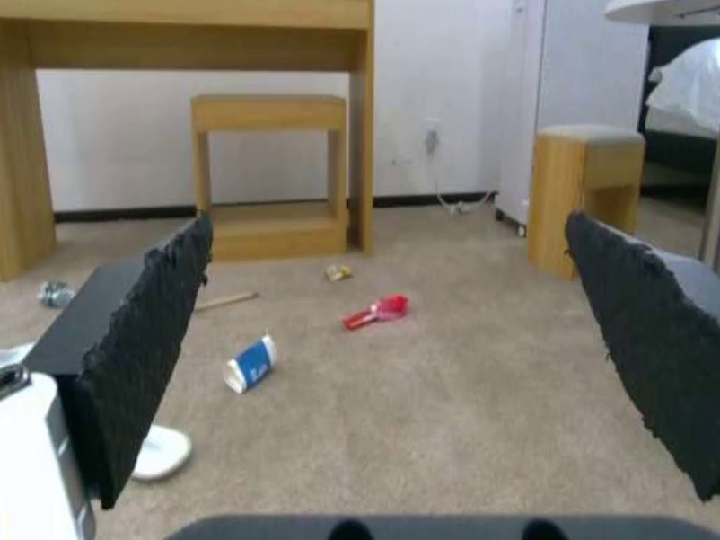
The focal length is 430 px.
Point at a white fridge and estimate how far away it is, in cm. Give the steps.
Location: (575, 66)
Edge pixels: (503, 72), (642, 88)
Size in the image = √((642 − 503)² + (88 − 72)²) = 140 px
Physical size ≈ 63.0 cm
Distance from the camera = focal length × physical size ÷ size in the image = 430 × 63.0 ÷ 140 = 193.5 cm
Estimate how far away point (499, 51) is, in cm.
244.7
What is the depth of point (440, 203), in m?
2.527
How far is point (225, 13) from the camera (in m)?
1.546
